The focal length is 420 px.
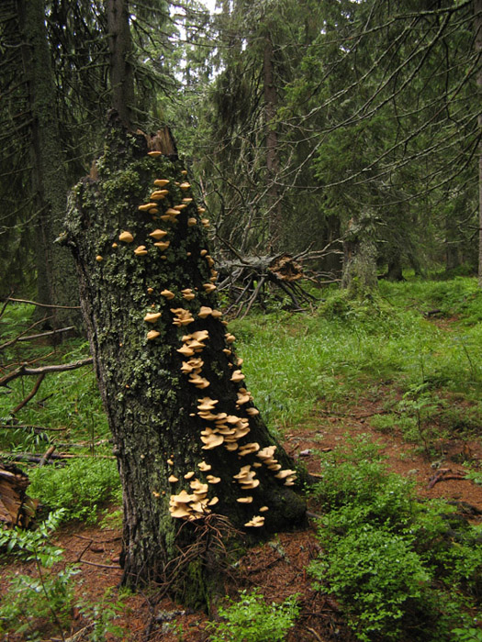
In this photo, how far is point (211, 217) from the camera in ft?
35.3

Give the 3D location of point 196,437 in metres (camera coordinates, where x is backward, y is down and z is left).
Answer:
(-2.30, 0.63, 0.25)

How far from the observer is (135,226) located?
2.42 m

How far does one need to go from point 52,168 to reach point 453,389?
27.0 feet

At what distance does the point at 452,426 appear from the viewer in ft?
13.6

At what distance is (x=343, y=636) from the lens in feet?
5.95

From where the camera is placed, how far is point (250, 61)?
12930 millimetres

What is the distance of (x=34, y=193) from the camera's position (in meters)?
9.22

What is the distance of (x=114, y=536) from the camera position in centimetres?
295

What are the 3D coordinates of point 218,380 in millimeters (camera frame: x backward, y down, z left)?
(-2443, 343, 133)

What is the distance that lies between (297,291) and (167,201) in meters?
7.49

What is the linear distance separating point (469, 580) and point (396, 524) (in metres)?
0.40

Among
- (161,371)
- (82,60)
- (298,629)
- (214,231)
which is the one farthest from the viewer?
(82,60)

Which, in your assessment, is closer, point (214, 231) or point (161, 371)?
point (161, 371)

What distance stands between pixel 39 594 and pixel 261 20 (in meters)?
14.2

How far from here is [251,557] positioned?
7.22 feet

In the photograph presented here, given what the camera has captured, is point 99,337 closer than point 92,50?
Yes

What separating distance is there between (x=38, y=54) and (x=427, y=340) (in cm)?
927

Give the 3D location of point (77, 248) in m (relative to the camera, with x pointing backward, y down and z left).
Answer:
(-2.60, -0.45, 1.01)

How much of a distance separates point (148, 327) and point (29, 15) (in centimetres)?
953

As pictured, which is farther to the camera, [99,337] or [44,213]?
[44,213]

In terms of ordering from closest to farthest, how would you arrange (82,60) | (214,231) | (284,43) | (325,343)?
(325,343) → (214,231) → (82,60) → (284,43)

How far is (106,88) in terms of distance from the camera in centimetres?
959
